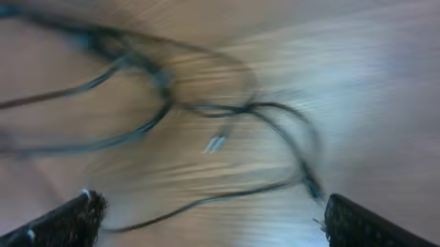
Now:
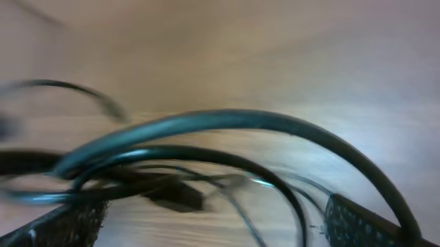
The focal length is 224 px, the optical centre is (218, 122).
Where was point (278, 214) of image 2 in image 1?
[258, 156]
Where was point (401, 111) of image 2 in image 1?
[380, 20]
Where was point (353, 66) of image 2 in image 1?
out of view
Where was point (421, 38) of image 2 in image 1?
out of view
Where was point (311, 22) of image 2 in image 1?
out of view
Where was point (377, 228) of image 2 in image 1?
on the gripper
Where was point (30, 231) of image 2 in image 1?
on the gripper
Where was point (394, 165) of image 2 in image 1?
[374, 83]
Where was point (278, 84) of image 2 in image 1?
[241, 14]
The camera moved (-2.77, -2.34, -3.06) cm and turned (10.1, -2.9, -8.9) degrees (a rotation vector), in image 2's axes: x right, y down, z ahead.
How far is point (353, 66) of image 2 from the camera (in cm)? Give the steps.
Same point in image 1: out of view, so can't triangulate
Depth by eye ≈ 29.8 cm
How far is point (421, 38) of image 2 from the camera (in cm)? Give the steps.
Same point in image 1: out of view, so can't triangulate
Depth by eye ≈ 26.8 cm
